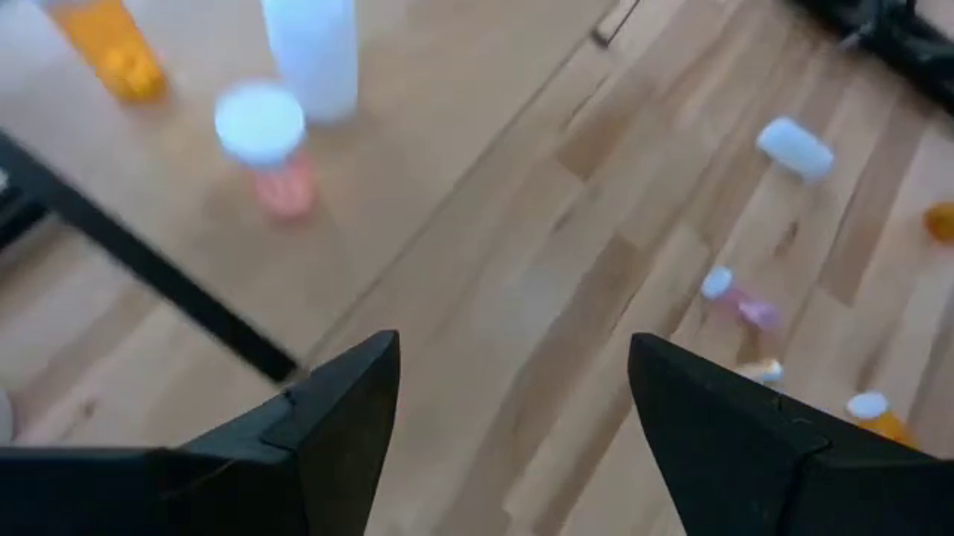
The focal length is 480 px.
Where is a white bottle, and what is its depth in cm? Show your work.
Position in the image: (309, 24)
Opposite edges: (276, 61), (357, 61)
Apparent span = 357 - 276 = 81 px
Real span ≈ 3.0 cm
Distance = focal length × real span / apparent span = 480 × 3.0 / 81 = 17.8 cm
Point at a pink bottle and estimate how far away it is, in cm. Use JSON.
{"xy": [720, 291], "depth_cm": 39.9}
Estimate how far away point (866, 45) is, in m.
0.535
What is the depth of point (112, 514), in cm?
3.5
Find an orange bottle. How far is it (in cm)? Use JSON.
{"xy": [94, 32], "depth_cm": 16.9}
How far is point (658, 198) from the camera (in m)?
0.427
